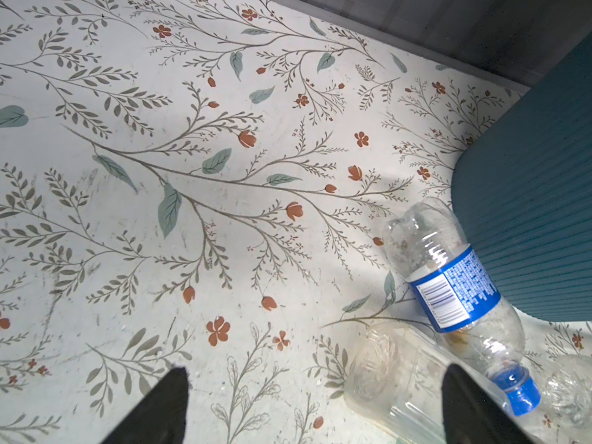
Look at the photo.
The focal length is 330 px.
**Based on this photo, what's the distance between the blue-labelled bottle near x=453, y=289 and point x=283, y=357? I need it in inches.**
5.2 in.

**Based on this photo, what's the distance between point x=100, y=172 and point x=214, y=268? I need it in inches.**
4.2 in.

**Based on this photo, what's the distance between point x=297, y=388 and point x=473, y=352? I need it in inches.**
5.0 in.

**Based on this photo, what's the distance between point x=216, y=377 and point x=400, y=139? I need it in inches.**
10.5 in.

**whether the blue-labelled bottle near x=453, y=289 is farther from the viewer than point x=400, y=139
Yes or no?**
No.

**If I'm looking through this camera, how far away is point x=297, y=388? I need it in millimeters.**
244 mm.

